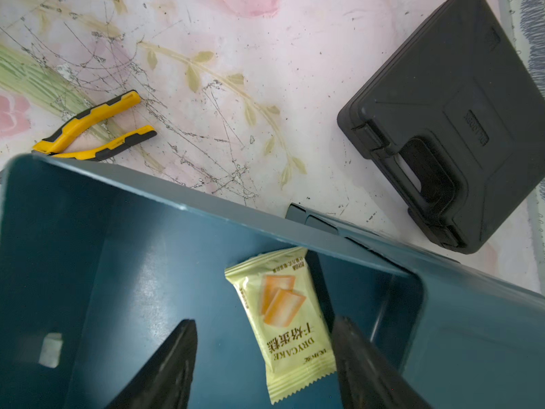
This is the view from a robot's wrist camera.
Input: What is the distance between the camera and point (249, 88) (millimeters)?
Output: 283 mm.
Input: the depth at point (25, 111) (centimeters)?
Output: 24.4 cm.
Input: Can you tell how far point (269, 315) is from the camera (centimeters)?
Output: 14.0 cm.
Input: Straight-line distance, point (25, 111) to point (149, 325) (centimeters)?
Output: 28.0 cm.
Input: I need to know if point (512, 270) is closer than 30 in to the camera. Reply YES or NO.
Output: YES.
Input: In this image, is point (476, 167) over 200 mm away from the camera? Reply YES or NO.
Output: YES.
